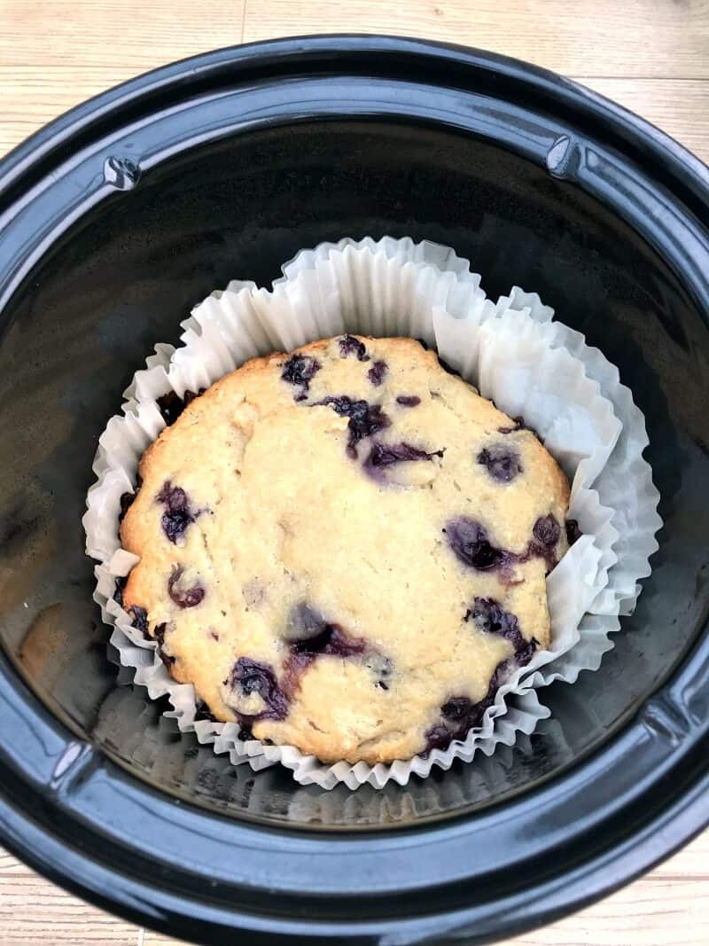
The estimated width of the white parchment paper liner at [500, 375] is 21.0 cm.
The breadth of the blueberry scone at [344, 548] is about 16.1 cm.
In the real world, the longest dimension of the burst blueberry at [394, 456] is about 3.0 cm.
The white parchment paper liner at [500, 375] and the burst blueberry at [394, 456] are 5.6 cm apart.
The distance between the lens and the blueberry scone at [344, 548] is 49.1 cm.
